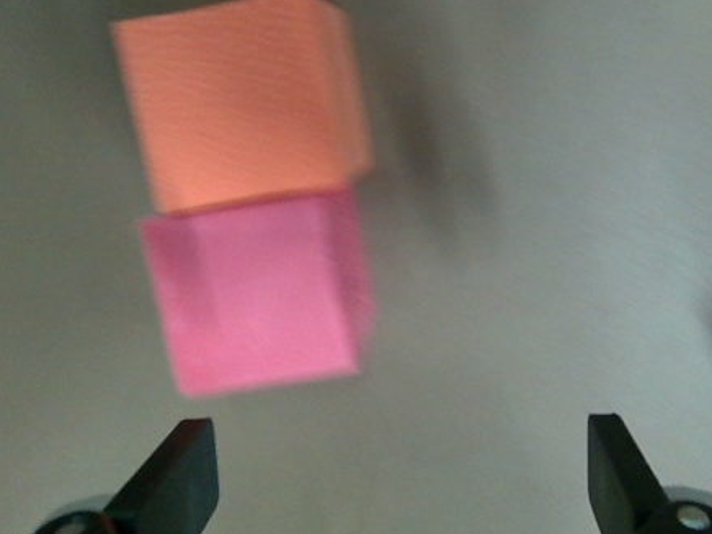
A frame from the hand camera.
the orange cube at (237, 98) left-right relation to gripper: left
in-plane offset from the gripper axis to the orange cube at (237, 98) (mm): left by 50, up by 85
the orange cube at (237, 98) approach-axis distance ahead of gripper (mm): 33
